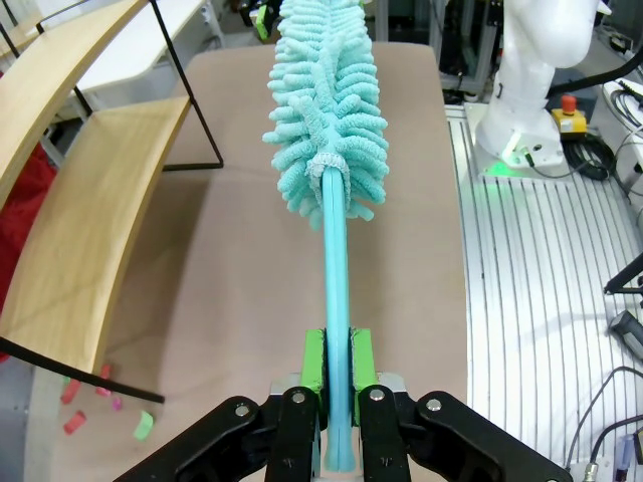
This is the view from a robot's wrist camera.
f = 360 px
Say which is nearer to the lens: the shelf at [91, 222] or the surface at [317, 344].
The surface at [317, 344] sits closer.
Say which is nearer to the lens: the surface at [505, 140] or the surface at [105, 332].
The surface at [105, 332] sits closer.
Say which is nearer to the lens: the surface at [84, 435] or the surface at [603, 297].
The surface at [84, 435] sits closer.
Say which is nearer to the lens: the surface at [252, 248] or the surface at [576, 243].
The surface at [252, 248] sits closer.
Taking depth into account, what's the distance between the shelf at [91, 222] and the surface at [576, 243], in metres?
I get 0.843 metres.
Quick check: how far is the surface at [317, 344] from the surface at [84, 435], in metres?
It comes to 0.513 metres.
